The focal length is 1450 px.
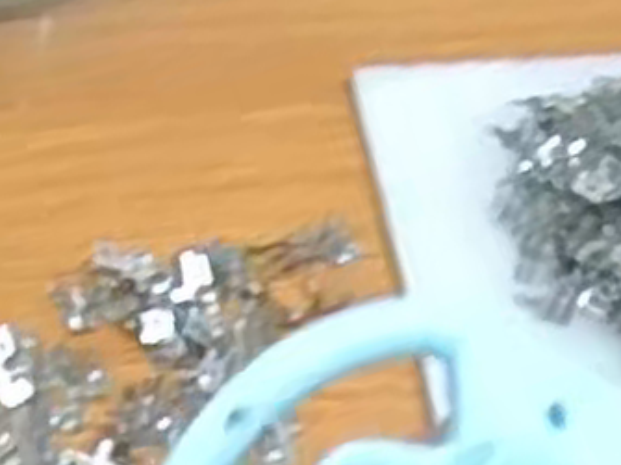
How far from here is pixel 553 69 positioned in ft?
1.613

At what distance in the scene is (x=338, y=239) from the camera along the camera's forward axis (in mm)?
439

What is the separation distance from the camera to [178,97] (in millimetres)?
486

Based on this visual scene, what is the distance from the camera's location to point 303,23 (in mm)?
520

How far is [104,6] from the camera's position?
50.0 centimetres

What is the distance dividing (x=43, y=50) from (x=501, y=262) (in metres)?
0.170

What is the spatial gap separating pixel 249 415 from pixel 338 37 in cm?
30.1

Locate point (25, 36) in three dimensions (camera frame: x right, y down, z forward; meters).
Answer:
(-0.097, -0.067, 0.485)

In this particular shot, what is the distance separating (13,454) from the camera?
373mm

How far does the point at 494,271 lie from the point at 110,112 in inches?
5.43

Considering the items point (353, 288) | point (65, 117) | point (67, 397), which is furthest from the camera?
point (65, 117)

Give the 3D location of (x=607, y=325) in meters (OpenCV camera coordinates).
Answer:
(0.081, 0.026, 0.412)

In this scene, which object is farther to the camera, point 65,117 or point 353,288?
point 65,117

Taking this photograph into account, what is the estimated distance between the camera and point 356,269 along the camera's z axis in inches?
16.95

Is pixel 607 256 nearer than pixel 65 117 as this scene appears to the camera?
Yes

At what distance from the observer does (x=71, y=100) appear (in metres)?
0.474

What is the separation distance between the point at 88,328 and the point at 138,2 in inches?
5.88

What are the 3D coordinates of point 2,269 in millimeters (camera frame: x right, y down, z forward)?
(-92, 11, 426)

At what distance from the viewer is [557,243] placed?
0.429 metres

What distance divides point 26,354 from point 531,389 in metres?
0.137

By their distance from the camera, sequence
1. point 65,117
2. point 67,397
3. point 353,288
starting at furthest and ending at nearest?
1. point 65,117
2. point 353,288
3. point 67,397

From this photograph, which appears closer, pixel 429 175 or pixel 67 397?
pixel 67 397

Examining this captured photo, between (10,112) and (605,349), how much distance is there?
200mm
